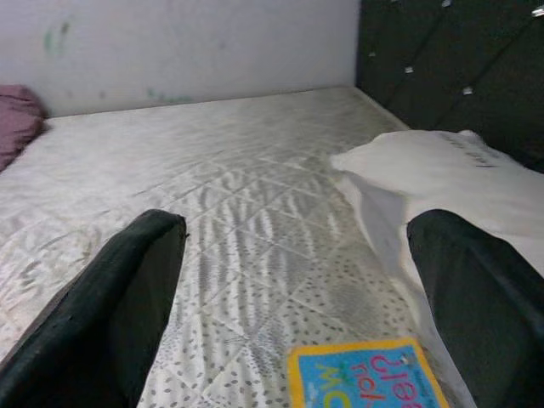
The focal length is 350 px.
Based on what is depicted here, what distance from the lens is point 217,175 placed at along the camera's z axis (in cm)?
88.9

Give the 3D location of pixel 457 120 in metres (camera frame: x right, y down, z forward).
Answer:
(0.451, -0.198, 0.844)

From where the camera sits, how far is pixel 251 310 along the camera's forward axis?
1.758ft

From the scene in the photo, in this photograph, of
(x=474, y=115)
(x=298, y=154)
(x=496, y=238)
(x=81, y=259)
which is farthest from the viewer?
(x=298, y=154)

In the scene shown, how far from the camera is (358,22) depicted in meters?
1.302

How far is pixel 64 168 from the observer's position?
3.200 ft

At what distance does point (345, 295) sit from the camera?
1.816 ft

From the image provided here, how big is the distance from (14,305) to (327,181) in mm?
660

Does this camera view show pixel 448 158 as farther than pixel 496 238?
Yes

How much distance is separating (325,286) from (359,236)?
5.72 inches

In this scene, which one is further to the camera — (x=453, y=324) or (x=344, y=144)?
(x=344, y=144)

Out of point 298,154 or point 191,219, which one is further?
point 298,154

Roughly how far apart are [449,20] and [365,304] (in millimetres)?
717

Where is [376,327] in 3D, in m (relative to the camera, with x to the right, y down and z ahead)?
(0.151, 0.185, 0.505)

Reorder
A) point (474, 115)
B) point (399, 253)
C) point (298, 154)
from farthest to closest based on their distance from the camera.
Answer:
point (298, 154), point (474, 115), point (399, 253)

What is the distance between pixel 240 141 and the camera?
1.053 m

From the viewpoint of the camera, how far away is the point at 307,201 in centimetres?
77.5

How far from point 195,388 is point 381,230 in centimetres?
35.8

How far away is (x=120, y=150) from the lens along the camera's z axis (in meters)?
1.048

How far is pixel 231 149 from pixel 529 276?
0.975 metres

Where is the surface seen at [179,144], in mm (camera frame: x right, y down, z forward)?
(-287, -172, 1056)

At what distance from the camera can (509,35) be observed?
2.212ft

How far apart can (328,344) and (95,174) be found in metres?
0.768
